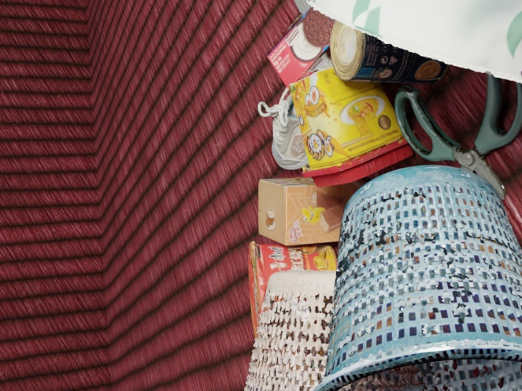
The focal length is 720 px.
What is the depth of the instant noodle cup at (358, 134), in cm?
82.0
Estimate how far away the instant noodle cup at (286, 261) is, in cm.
95.2
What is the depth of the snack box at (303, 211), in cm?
97.2
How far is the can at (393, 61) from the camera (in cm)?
76.4
